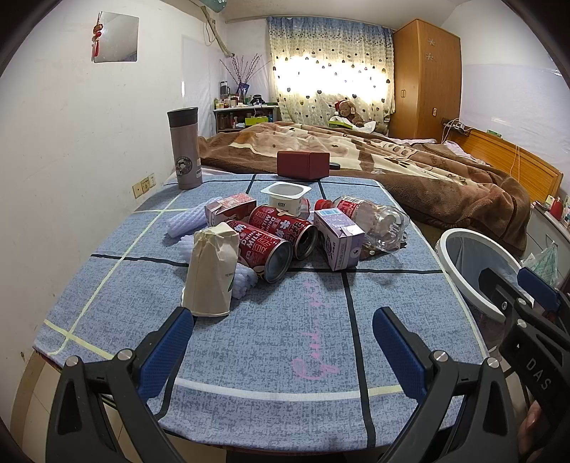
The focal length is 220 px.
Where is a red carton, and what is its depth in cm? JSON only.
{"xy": [229, 210], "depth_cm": 29.1}
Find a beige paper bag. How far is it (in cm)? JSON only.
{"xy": [212, 270], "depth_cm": 19.1}
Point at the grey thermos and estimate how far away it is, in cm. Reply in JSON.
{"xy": [185, 153], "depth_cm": 43.5}
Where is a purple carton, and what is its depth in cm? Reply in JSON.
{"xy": [338, 239], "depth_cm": 23.4}
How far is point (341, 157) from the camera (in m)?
0.912
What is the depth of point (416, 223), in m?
0.683
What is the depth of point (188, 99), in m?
1.522
